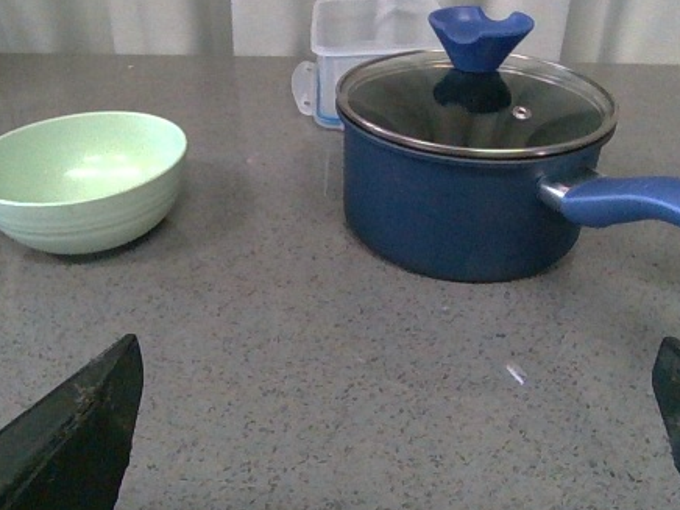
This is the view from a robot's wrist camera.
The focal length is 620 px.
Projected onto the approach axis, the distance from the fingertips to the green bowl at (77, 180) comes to 30.9 centimetres.
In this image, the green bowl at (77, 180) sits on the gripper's left.
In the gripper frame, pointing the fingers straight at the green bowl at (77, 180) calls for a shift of 18.9 centimetres to the left and 12.6 centimetres down.
